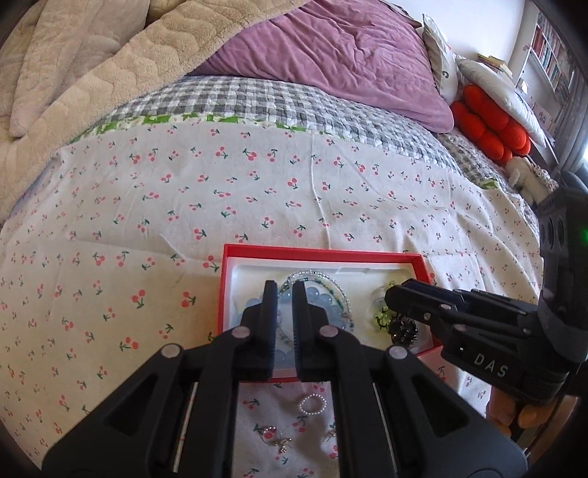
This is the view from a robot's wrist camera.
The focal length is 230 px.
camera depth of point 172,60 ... 31.4 centimetres
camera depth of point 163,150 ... 24.8 centimetres
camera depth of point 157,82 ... 30.4 centimetres
